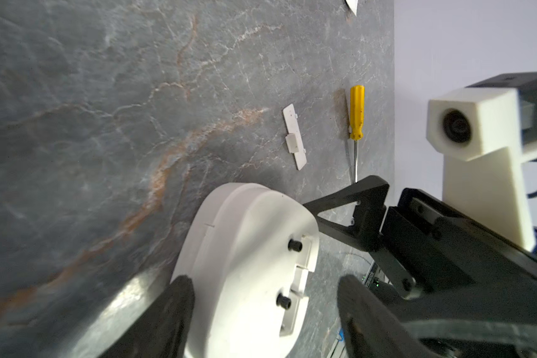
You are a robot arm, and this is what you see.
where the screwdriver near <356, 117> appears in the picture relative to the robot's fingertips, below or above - Above.
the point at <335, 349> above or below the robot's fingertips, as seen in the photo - Below.
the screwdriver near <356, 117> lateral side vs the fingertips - Right.
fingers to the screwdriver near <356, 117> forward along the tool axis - 0.221 m.
